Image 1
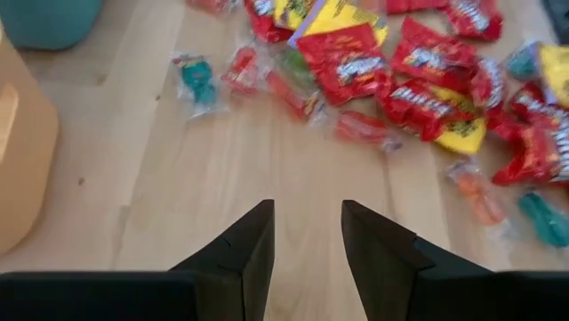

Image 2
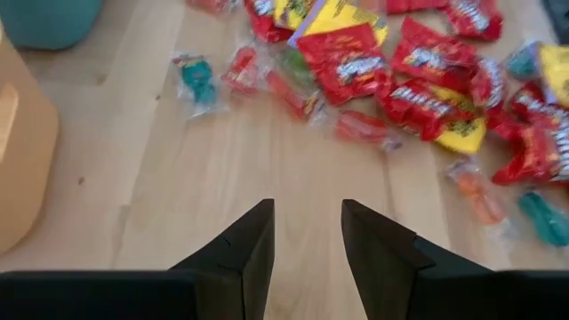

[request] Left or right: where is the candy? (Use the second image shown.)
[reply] Right
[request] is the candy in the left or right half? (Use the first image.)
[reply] Right
